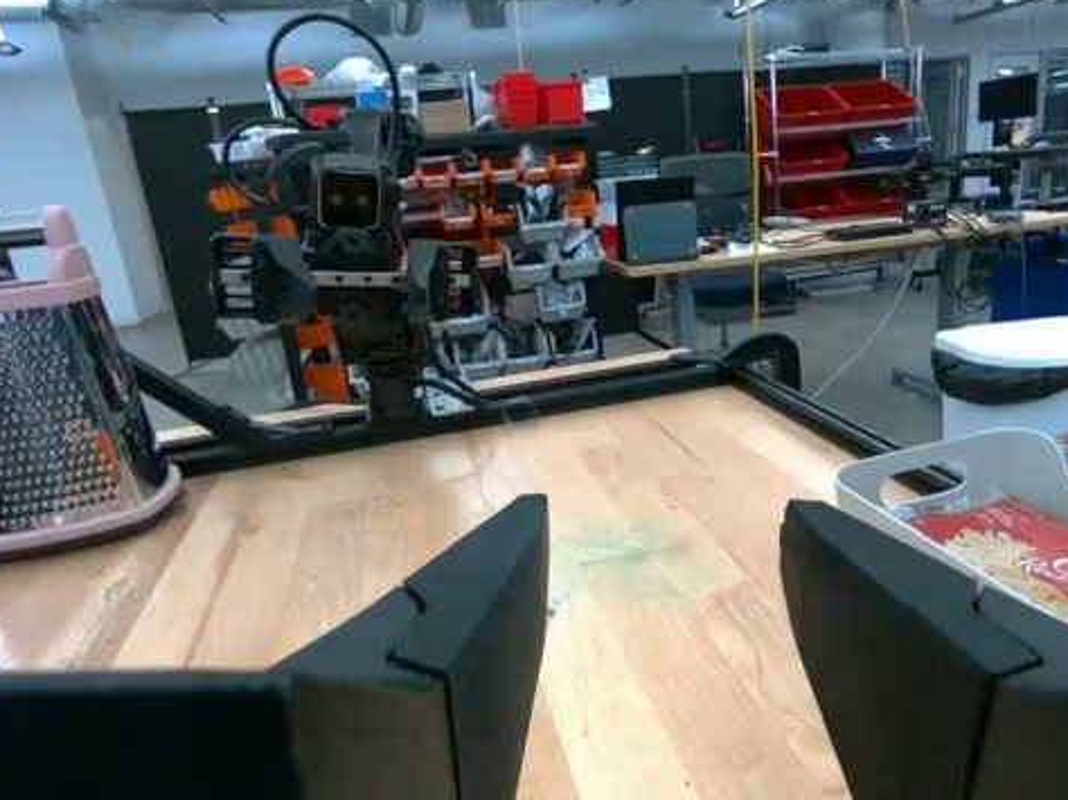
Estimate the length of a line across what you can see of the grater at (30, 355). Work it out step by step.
Actual span ≈ 24.8 cm
Opposite edges: (1, 218), (71, 546)
Span in pixels = √((71 − 1)² + (546 − 218)²) = 335 px
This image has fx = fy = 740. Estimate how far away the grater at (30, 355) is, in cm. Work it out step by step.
Depth = focal length × actual span / span in pixels = 740 × 24.8 / 335 = 54.8 cm
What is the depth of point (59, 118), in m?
4.074
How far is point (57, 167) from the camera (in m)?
4.128
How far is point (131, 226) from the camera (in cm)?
423.5
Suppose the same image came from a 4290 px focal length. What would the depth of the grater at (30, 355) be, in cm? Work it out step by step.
Depth = focal length × actual span / span in pixels = 4290 × 24.8 / 335 = 317.6 cm
